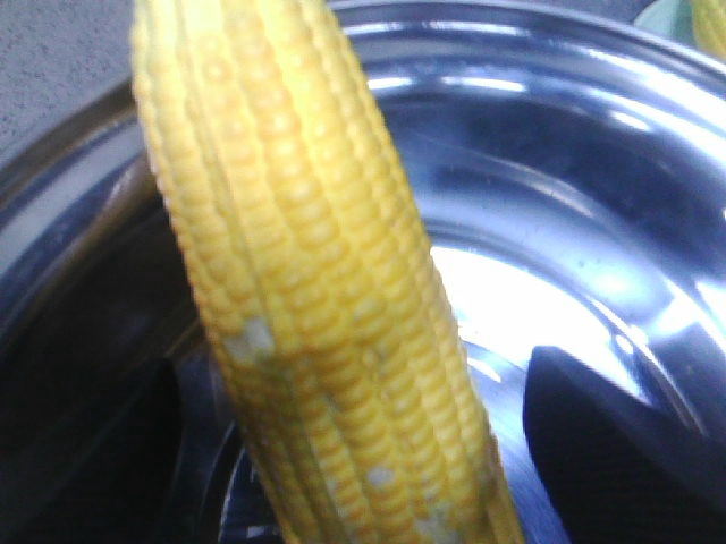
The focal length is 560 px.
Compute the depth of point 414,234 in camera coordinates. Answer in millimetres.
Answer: 106 millimetres
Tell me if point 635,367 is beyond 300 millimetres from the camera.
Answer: No
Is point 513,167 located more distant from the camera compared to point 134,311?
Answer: Yes
